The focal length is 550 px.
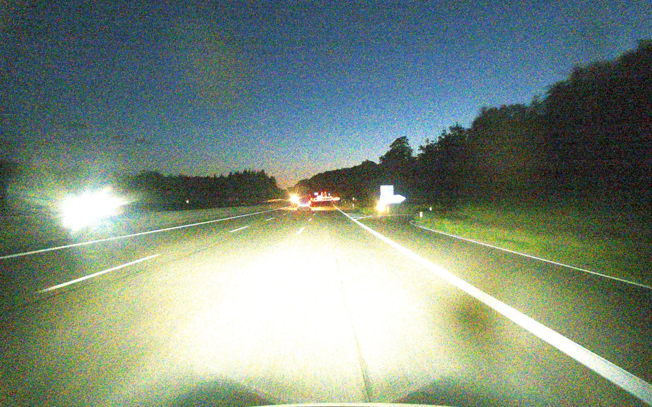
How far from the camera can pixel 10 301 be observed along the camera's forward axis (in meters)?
8.23

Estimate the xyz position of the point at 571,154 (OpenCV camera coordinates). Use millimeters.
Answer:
(13610, -2462, 31102)

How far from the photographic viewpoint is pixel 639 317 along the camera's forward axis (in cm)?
757

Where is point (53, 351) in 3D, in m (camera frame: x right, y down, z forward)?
(-2.76, 1.44, 5.46)

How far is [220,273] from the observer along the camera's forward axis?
11718 mm

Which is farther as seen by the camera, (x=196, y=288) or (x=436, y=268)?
(x=436, y=268)

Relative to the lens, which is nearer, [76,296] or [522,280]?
[76,296]

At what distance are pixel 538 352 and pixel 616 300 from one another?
4.03 m

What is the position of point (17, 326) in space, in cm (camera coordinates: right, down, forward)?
(-382, 147, 666)

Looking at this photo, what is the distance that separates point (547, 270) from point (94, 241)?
613 inches

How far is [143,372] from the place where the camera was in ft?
16.0

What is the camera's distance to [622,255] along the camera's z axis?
14940 mm

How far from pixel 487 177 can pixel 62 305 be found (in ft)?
129

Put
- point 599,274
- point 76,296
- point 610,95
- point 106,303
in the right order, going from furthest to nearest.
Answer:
point 610,95, point 599,274, point 76,296, point 106,303

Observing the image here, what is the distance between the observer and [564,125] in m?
29.1

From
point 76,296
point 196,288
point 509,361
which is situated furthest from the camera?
point 196,288

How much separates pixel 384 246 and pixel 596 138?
47.5 ft

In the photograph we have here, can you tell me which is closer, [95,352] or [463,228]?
[95,352]

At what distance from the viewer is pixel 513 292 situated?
969 cm

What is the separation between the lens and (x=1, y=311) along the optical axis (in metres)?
7.42

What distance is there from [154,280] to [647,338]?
830 cm

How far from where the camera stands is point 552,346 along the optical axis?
597 centimetres

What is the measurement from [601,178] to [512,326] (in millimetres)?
22870
